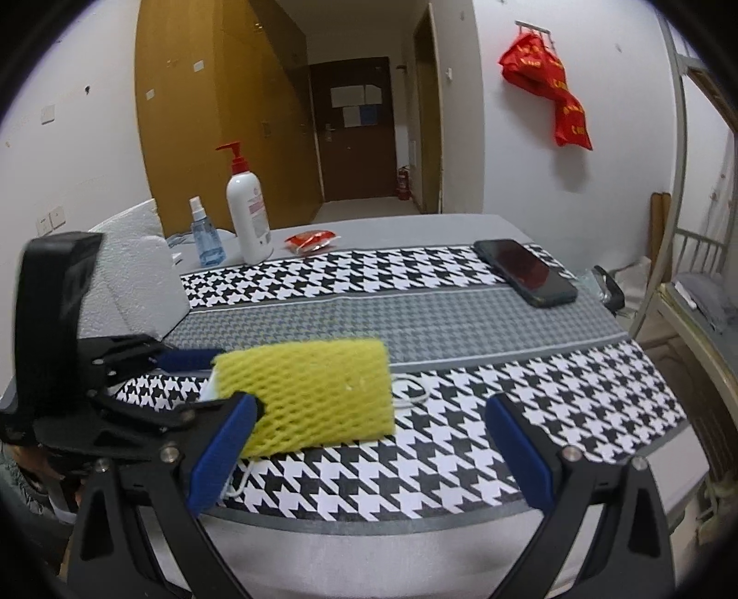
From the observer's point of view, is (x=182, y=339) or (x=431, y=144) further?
(x=431, y=144)

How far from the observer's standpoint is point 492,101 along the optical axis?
2.997 feet

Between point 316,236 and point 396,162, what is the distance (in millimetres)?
3596

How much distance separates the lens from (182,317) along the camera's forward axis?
1.032ft

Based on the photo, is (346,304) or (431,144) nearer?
(346,304)

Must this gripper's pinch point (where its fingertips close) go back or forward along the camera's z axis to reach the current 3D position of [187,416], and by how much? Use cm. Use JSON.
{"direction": "back", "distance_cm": 1.9}

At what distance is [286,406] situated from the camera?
165mm

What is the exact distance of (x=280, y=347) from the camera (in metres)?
0.175

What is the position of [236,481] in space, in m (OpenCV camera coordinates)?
(-0.090, 0.113, 0.151)

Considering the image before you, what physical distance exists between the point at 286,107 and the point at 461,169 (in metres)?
1.781

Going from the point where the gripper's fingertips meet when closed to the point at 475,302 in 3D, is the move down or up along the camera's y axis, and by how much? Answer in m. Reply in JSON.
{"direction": "up", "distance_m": 0.049}

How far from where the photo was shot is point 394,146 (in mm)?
3293

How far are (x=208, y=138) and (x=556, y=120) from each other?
1.756m

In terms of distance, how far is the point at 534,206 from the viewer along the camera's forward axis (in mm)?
1196

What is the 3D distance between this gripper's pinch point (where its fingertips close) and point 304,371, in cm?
5.8

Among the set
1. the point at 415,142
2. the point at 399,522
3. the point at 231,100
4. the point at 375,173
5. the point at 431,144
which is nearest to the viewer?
the point at 399,522

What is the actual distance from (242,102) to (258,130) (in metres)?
0.286

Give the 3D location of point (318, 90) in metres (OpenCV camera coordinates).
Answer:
(-0.661, -2.920, 2.801)

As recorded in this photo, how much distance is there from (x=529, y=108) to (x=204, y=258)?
4.704ft

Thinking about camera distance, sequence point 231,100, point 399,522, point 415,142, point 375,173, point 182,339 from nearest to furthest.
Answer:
point 399,522, point 182,339, point 231,100, point 415,142, point 375,173

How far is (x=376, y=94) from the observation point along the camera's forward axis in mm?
2845

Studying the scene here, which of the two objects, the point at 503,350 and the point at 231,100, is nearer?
the point at 503,350

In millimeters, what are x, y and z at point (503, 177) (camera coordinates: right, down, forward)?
(640, -653, 1130)

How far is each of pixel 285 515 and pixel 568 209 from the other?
1.689 meters

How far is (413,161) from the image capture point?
9.935 ft

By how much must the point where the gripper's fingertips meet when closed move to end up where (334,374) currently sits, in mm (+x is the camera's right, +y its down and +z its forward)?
(-23, 1, 40)

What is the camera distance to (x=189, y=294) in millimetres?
371
